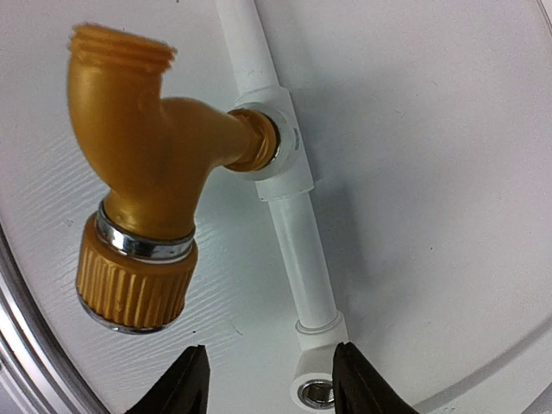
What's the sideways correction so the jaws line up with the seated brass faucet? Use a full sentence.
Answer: The lateral offset of the seated brass faucet from the gripper fingertips is 3.9 centimeters to the left.
